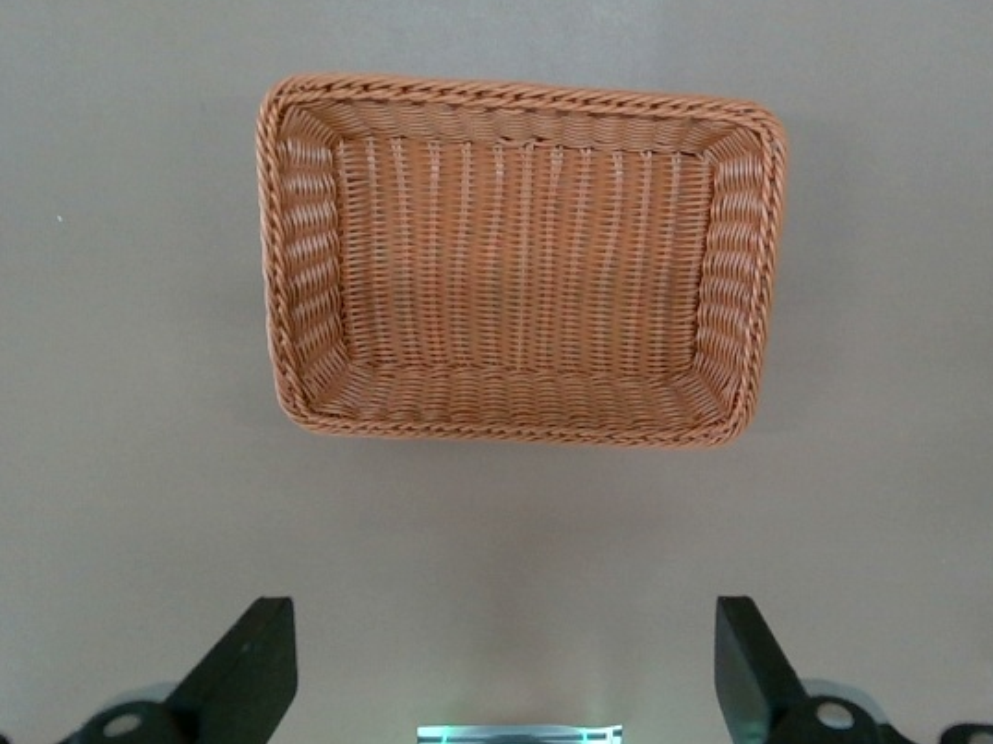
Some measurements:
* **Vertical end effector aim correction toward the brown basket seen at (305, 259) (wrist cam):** up
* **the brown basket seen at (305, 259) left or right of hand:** left
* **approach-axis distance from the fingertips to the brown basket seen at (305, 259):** 340 mm
